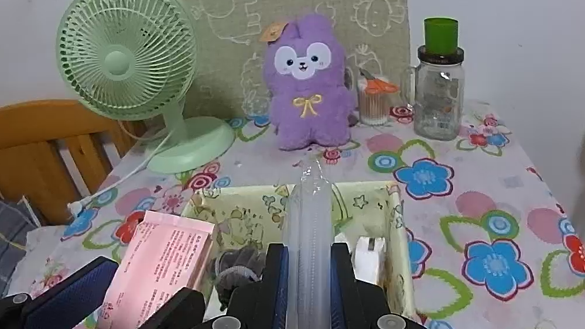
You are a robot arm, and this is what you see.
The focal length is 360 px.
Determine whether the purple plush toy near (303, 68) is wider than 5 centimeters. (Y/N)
Y.

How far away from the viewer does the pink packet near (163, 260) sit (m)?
0.138 meters.

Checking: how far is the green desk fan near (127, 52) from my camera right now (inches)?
16.4 inches.

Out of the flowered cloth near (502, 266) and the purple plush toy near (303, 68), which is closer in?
The flowered cloth.

